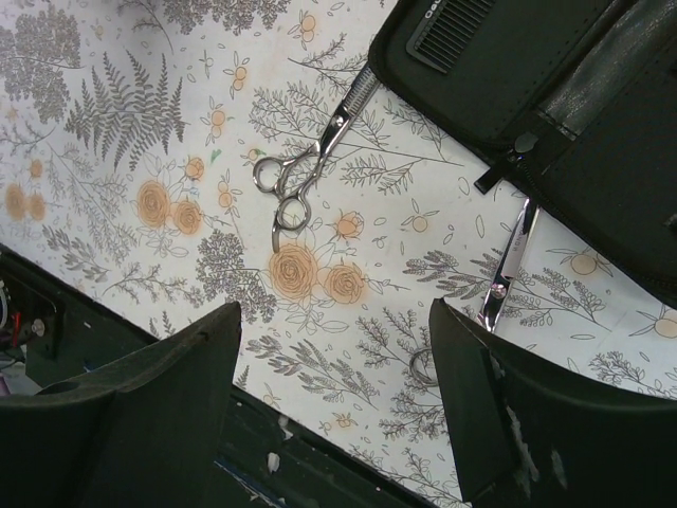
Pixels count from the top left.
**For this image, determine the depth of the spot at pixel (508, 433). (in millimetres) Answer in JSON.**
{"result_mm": 81}

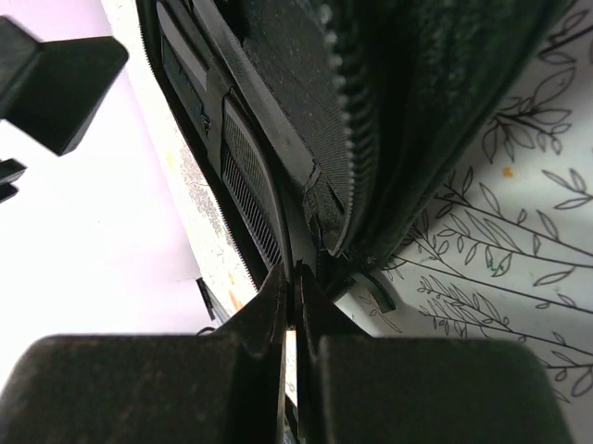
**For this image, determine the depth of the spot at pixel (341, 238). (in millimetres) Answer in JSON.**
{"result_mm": 113}

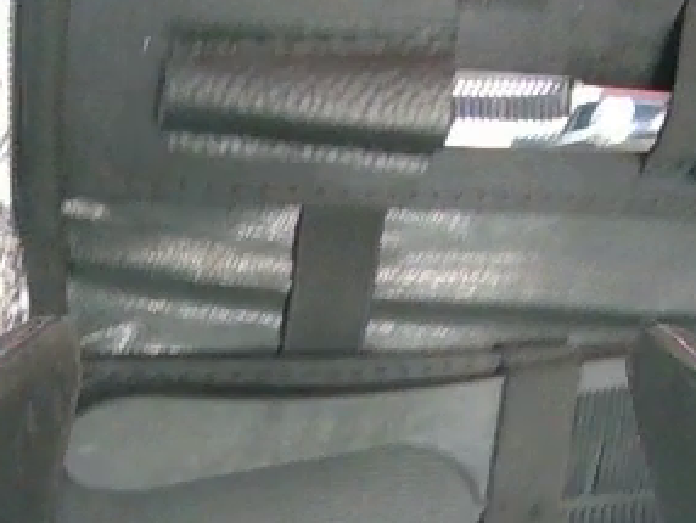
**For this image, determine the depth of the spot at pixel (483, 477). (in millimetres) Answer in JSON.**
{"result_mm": 217}

